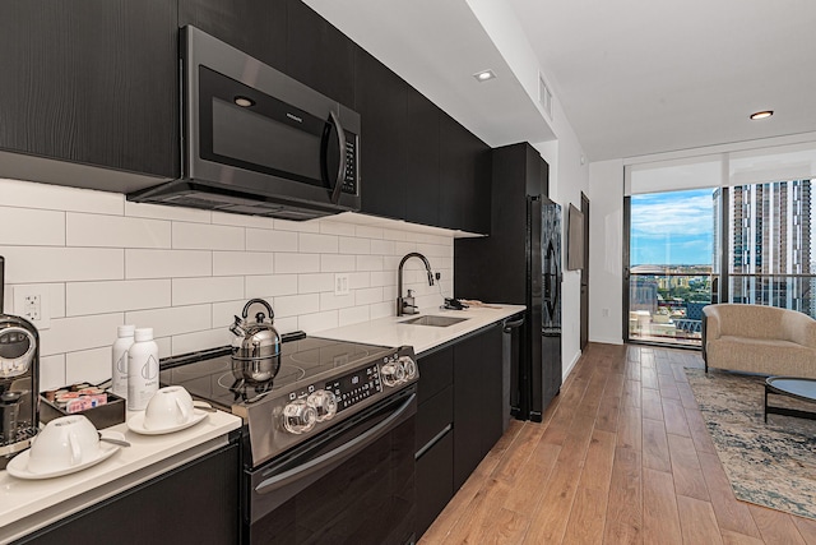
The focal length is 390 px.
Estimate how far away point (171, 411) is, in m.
0.860
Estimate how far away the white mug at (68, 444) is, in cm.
68.7
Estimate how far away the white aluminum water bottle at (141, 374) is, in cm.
101.3
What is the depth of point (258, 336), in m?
1.371
